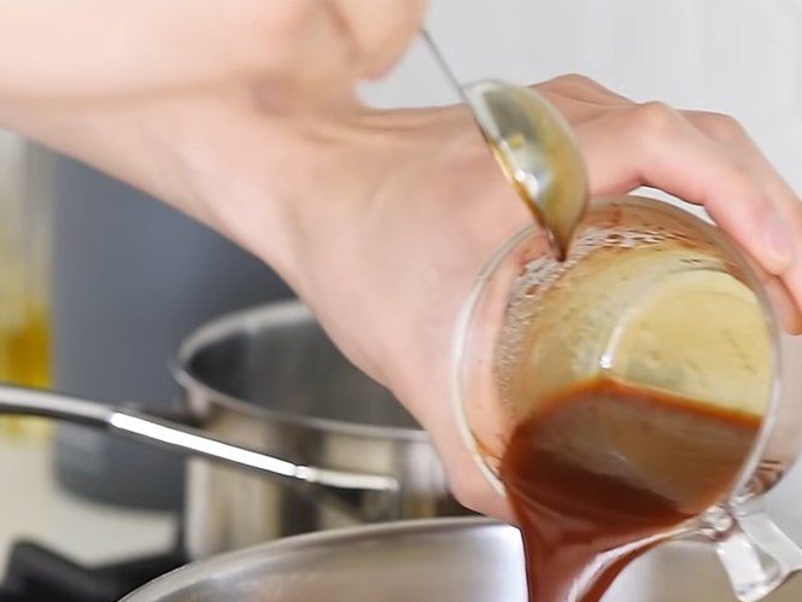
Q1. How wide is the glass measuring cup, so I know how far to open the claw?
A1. Approx. 8.7 cm.

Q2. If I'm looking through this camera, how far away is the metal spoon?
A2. Approx. 66.1 cm.

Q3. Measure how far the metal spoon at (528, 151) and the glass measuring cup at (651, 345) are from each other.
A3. Approx. 9.0 cm.

